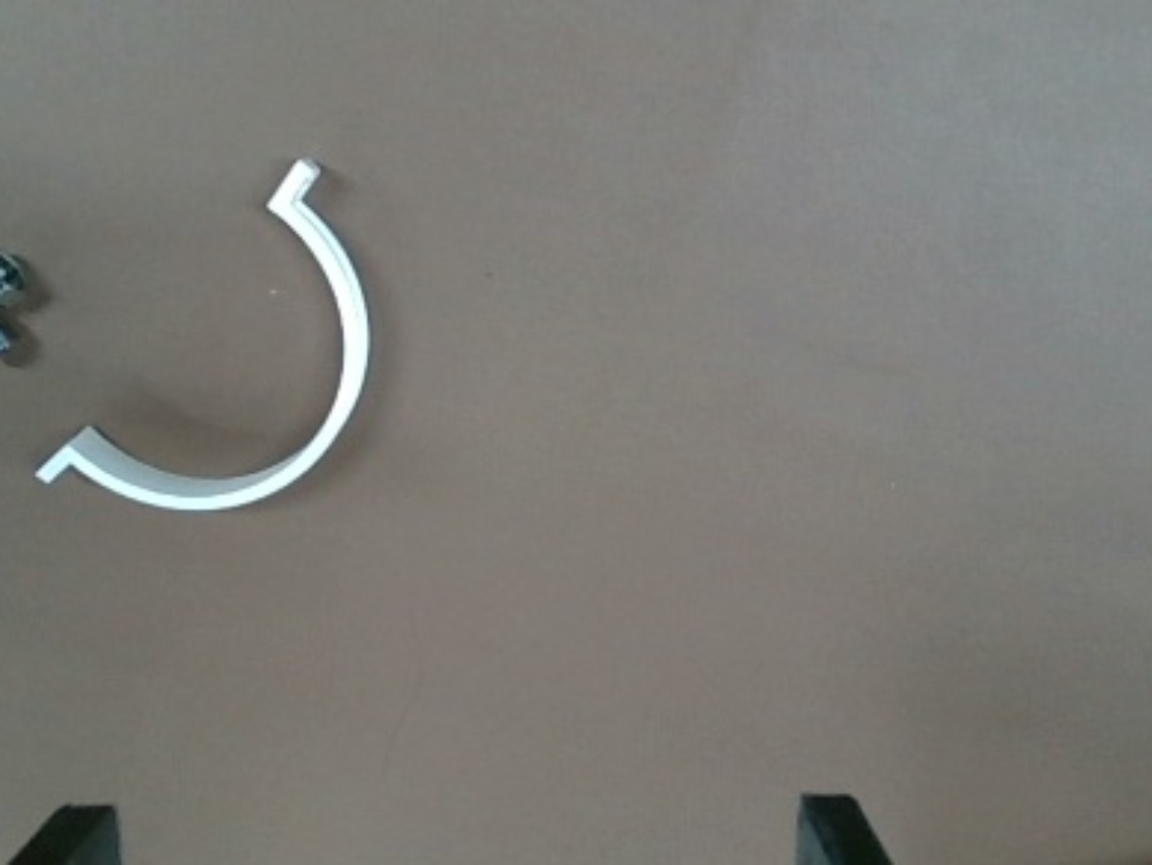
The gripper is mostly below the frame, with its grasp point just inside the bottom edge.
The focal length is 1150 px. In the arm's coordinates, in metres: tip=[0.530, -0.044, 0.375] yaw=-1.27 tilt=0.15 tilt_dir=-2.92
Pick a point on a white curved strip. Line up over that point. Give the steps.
White curved strip: pixel (315, 439)
Spot straight below the gripper: (523, 333)
Error right in the picture ≈ -0.099 m
Error up in the picture ≈ -0.049 m
Picture right, in the arm's axes = (cos(yaw), sin(yaw)) = (cos(-1.27), sin(-1.27)) = (0.296, -0.955)
Picture up, in the arm's axes = (-sin(yaw), cos(yaw)) = (0.955, 0.296)
Move = error right × picture right + error up × picture up = -0.099 × (0.296, -0.955) + (-0.049) × (0.955, 0.296) = (-0.076, 0.080) m
New position = tip + move = (0.530, -0.044) + (-0.076, 0.080) = (0.454, 0.036) m
Distance to move = √((-0.076)² + 0.080²) = 0.110 m
Lined up to begin with (within 0.02 m)? 0.110 ≥ 0.02, so no
